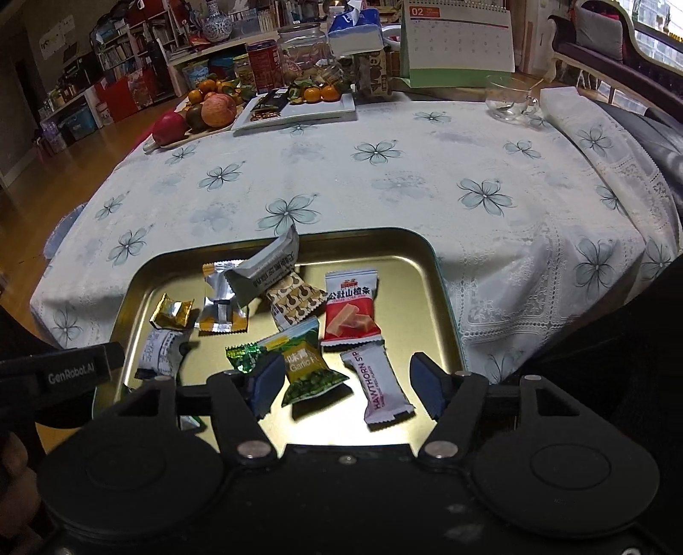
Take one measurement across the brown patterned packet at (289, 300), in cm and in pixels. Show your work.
Actual size: about 4.2 cm
Opposite edges: (272, 314), (310, 285)
Size in pixels = sqrt((310 - 272)^2 + (314 - 285)^2) = 48 px
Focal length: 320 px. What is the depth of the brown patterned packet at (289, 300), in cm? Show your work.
Depth = focal length * actual size / size in pixels = 320 * 4.2 / 48 = 28.0 cm
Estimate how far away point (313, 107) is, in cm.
61.0
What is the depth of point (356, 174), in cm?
42.3
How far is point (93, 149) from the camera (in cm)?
177.1
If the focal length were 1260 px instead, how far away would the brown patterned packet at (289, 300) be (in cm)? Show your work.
Depth = focal length * actual size / size in pixels = 1260 * 4.2 / 48 = 110.2 cm
